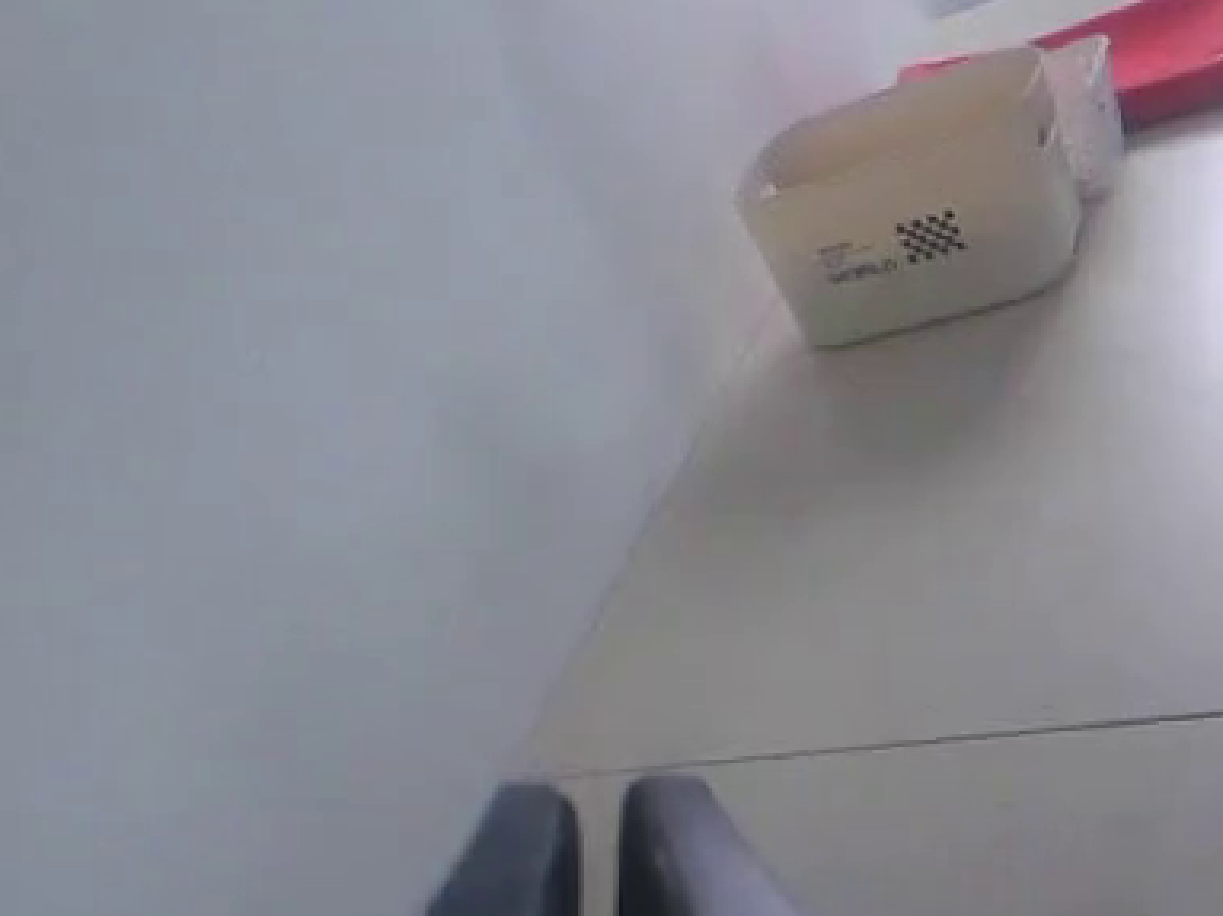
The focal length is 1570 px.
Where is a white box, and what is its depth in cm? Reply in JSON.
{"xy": [908, 199], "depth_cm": 121.1}
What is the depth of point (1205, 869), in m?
0.674
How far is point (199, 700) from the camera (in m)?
0.756
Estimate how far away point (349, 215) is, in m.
0.912
